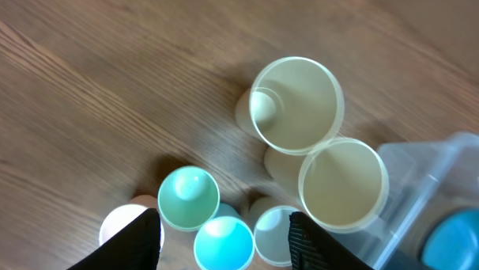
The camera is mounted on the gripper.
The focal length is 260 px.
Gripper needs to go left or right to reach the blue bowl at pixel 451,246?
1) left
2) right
2) right
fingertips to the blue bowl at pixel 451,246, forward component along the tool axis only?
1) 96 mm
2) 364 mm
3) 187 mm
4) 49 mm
3) 187 mm
